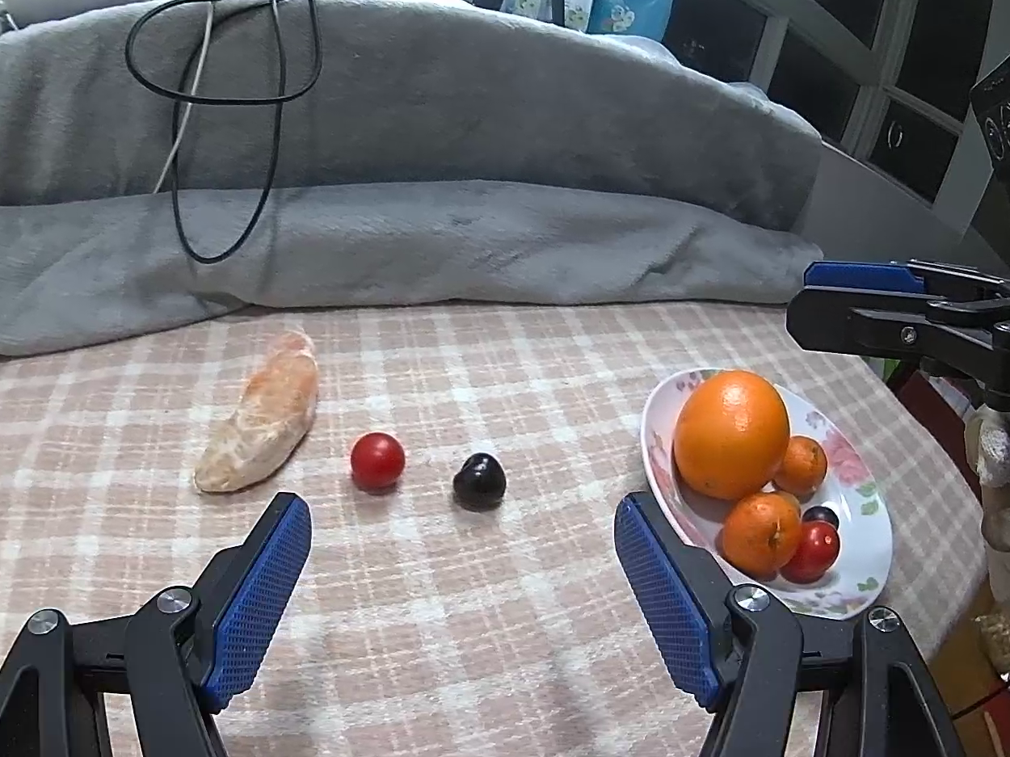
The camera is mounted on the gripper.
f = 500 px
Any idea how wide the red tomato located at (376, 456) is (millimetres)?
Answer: 25 millimetres.
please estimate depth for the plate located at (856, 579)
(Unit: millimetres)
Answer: 181 millimetres.
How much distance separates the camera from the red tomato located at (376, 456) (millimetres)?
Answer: 215 millimetres.
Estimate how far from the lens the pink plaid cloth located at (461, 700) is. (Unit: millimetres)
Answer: 154 millimetres.
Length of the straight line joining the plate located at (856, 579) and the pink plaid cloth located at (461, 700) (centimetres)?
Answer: 20.7 centimetres.
